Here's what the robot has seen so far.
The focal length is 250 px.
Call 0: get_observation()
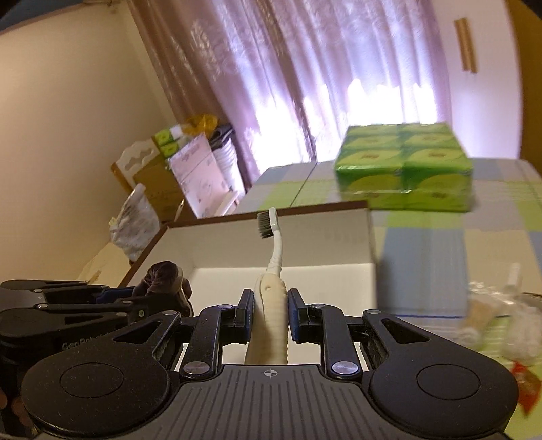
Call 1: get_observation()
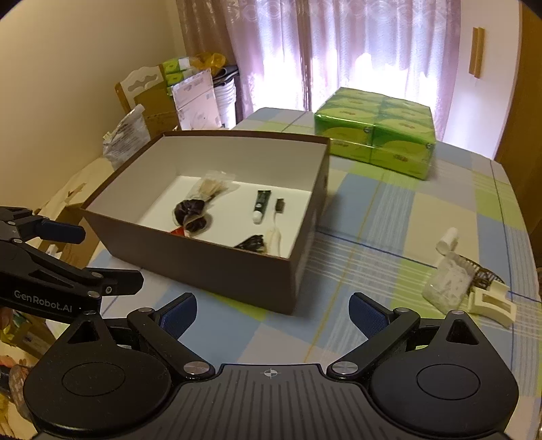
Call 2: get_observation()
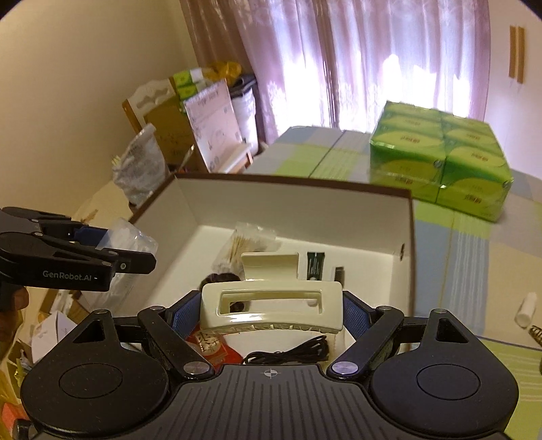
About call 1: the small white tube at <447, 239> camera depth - 31.8 centimeters
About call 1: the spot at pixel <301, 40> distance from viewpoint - 113.1 centimeters
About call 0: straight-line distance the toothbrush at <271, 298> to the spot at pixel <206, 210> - 117.8 centimeters
